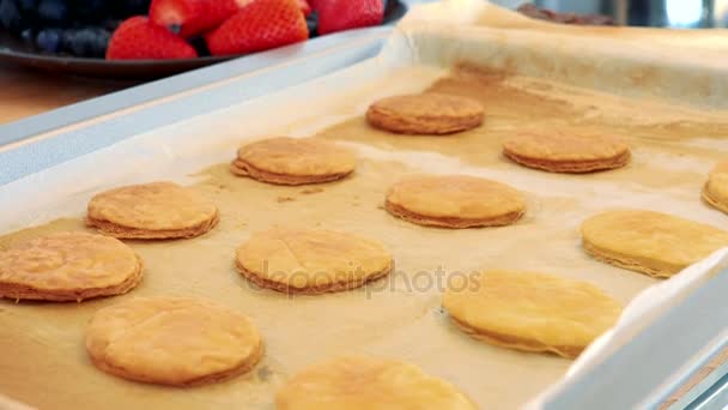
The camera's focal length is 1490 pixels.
- Which is closer to the camera if you compare the red strawberry at (146, 42) and the baked dough circle at (173, 341)? Answer in a sentence.
- The nearer to the camera, of the red strawberry at (146, 42) and the baked dough circle at (173, 341), is the baked dough circle.
- Measure the straight-line distance from the red strawberry at (146, 42) to the baked dough circle at (173, 341). I need it in centimetres. Answer in a sentence.
- The estimated distance from the baked dough circle at (173, 341) to the red strawberry at (146, 42) is 30.7 centimeters.
- Guess how far the surface at (329, 282) is from the lens. I need it in centimetres. Answer in a sentence.
- The distance between the lens and the surface at (329, 282) is 55.5 centimeters.
- What's the camera depth reading for the golden puff pastry round at (531, 311), in centimetres? Answer in a sentence.
- The camera sees the golden puff pastry round at (531, 311) at a depth of 52.6 centimeters.
